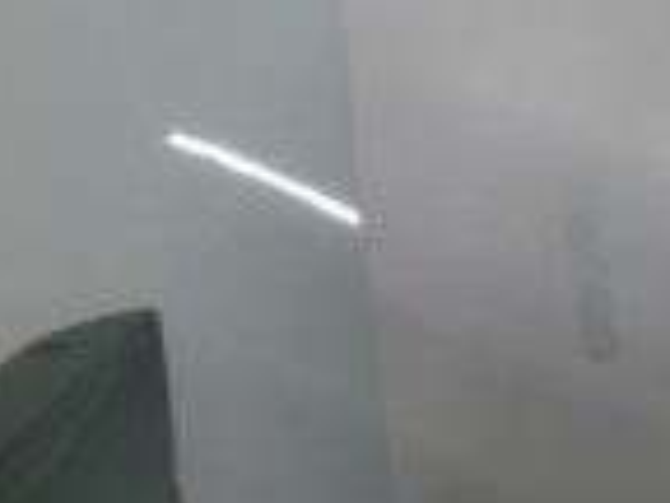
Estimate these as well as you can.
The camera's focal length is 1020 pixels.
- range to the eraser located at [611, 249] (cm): 13.2
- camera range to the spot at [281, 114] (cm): 17.2
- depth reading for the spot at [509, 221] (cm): 13.8
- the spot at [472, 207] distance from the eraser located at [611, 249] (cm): 2.1
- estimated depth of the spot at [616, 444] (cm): 13.1
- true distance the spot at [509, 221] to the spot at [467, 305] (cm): 1.3
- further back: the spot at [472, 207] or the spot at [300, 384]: spot at [300, 384]
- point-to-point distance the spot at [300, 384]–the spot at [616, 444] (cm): 5.8
